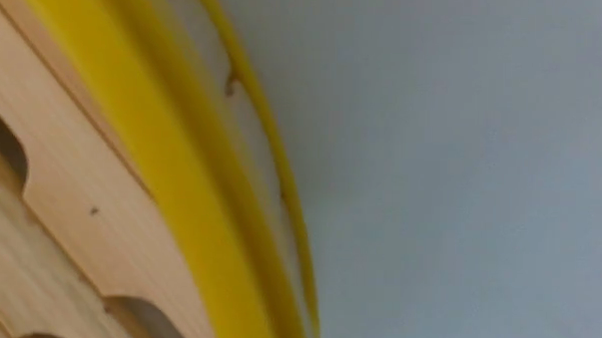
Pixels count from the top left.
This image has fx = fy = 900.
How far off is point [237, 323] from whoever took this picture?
7.6 cm
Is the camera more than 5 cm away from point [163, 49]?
yep
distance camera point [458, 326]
14.8 cm
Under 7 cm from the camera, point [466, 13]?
nope
